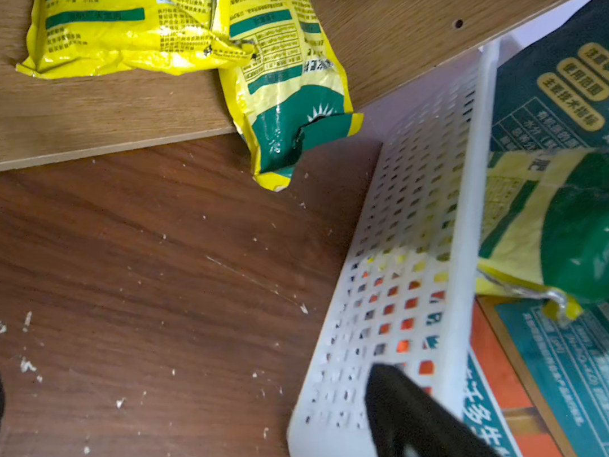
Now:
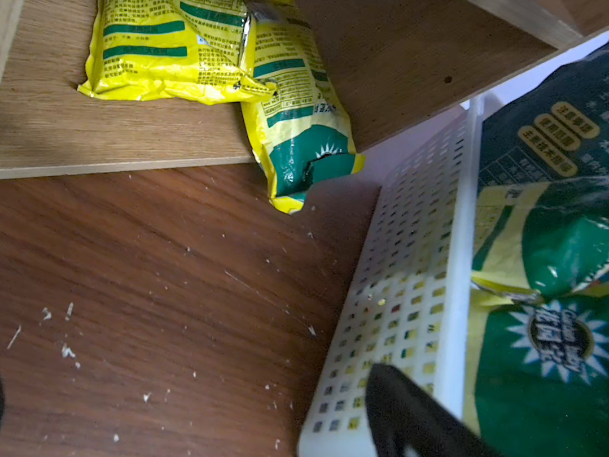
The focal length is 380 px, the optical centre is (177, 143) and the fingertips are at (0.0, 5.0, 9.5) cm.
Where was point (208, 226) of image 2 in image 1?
[186, 208]
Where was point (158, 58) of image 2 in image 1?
[111, 24]
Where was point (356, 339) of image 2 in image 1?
[351, 320]
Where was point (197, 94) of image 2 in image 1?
[162, 64]
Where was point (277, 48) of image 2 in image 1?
[259, 0]
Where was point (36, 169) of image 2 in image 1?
out of view
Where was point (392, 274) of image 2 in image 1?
[391, 249]
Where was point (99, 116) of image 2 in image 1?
[48, 97]
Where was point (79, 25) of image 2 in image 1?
out of view
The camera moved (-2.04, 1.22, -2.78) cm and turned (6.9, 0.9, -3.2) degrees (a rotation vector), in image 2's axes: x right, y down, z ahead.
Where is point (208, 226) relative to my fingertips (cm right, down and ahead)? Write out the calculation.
Same point in image 1: (186, 208)
Lens distortion: small
Without the rotation = (186, 208) rotated by (-6.9, -0.9, 3.2) degrees = (175, 257)
Shift in x = 175 - 208 = -33 px
Pixels from centre = 175 - 177 = -2 px
Depth = (focal length · move right - pixels from centre · move ahead) / shift = (380 · (-2.04) - (-2) · (-2.78)) / (-33) = (-775.2 - 5.56) / (-33) = -780.76 / (-33) = 23.7 cm
Right of the camera ≈ 1.9 cm
Down from the camera ≈ 4.8 cm
Offset = (right, down, depth) - fingertips = (1.9, 4.8, 23.7) - (0.0, 5.0, 9.5) = (1.9, -0.2, 14.2) cm
Would closing now pinch that exact spot? no
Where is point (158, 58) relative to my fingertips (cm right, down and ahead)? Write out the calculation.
Same point in image 1: (111, 24)
Lens distortion: small
Without the rotation = (111, 24) rotated by (-6.9, -0.9, 3.2) degrees = (112, 69)
Shift in x = 112 - 158 = -46 px
Pixels from centre = 112 - 177 = -65 px
Depth = (focal length · move right - pixels from centre · move ahead) / shift = (380 · (-2.04) - (-65) · (-2.78)) / (-46) = (-775.2 - 180.7) / (-46) = -955.9 / (-46) = 20.8 cm
Right of the camera ≈ -1.0 cm
Down from the camera ≈ -4.3 cm
Offset = (right, down, depth) - fingertips = (-1.0, -4.3, 20.8) - (0.0, 5.0, 9.5) = (-1.0, -9.3, 11.3) cm
Would closing now pinch that exact spot? no
